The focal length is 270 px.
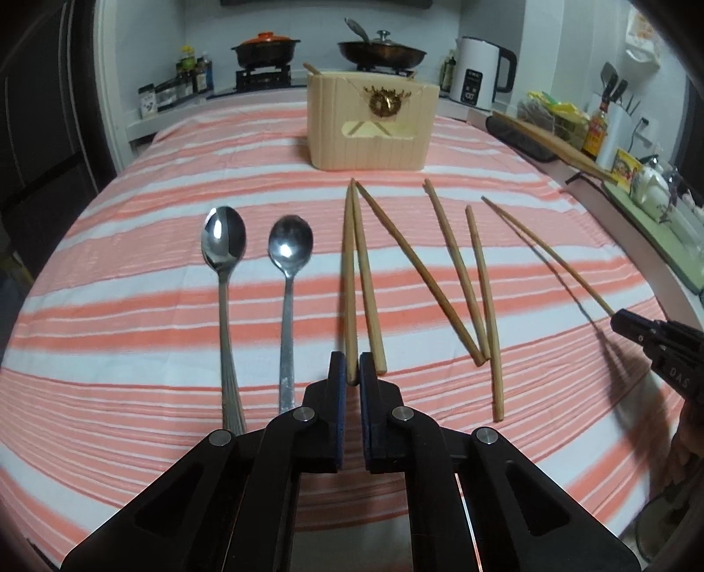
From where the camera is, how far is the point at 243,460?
60 millimetres

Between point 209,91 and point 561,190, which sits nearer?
point 561,190

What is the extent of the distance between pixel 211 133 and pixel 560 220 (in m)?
0.671

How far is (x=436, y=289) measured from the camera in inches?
7.56

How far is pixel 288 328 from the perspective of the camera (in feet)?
0.549

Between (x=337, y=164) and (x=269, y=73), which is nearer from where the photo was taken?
(x=337, y=164)

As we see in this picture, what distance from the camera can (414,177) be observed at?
326 millimetres

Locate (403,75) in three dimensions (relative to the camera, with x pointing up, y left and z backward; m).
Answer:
(0.782, -0.197, -0.743)

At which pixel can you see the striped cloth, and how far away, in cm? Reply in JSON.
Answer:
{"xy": [132, 308], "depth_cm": 16.6}

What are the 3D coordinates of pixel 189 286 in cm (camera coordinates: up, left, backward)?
(0.4, 12.3, -18.5)

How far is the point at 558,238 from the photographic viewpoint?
10.46 inches

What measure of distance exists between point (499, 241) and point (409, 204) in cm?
10.3

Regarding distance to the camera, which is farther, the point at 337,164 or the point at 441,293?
the point at 337,164

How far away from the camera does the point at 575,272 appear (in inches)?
8.71

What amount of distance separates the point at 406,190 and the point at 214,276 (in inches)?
8.89

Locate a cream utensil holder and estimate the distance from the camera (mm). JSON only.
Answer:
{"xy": [372, 128], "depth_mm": 287}

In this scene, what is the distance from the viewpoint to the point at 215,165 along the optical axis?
1.102 ft

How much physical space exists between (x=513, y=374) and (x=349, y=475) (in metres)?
0.121

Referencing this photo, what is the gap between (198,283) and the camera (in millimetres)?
187
